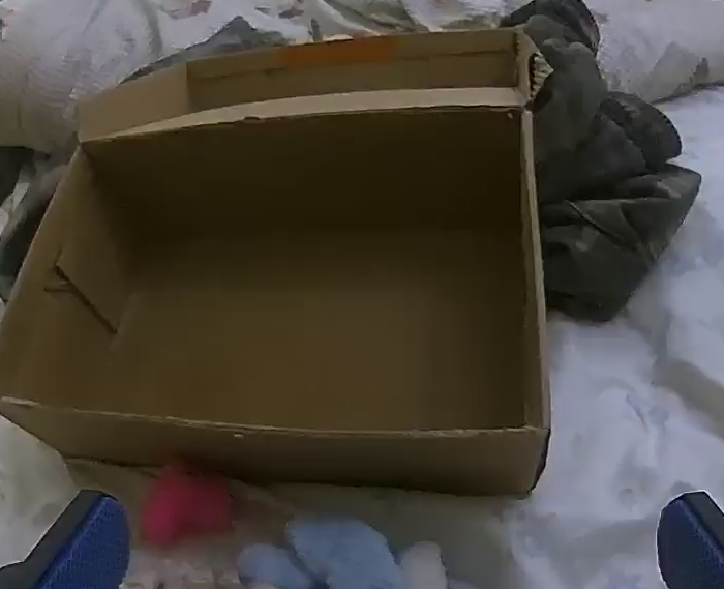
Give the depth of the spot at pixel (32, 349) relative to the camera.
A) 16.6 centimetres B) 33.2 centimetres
B
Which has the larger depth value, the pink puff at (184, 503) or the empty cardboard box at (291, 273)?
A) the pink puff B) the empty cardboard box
B
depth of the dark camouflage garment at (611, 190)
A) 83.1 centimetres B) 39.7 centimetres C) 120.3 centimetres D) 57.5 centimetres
B
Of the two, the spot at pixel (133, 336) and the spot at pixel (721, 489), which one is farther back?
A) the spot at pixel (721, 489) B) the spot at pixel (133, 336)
B
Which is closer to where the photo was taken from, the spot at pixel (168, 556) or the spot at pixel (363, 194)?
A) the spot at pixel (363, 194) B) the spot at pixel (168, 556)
B
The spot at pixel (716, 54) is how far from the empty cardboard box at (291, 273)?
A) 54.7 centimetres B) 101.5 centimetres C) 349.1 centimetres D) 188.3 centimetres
A
